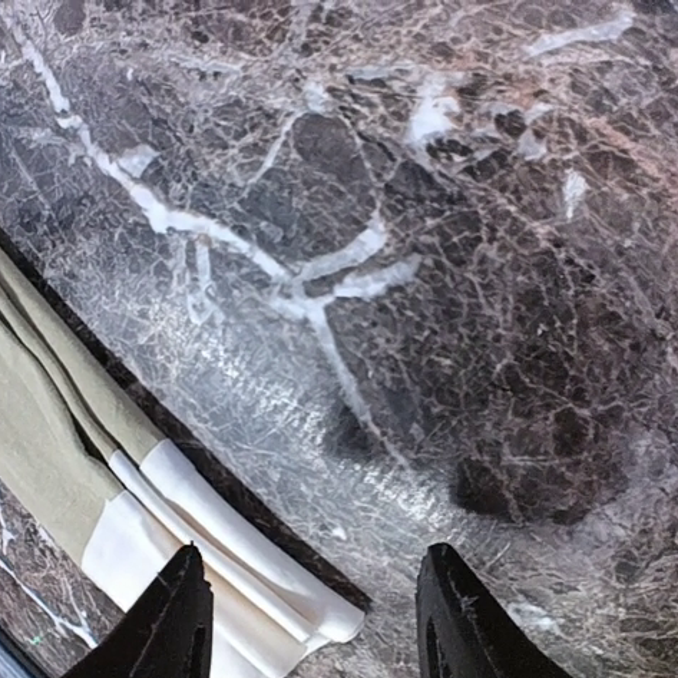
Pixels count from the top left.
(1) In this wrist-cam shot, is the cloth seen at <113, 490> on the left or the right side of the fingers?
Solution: Left.
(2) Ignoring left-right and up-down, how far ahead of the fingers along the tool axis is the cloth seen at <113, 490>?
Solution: 3.8 centimetres more.
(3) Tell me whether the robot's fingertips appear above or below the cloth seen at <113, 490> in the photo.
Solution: The robot's fingertips appear below the cloth seen at <113, 490> in the photo.
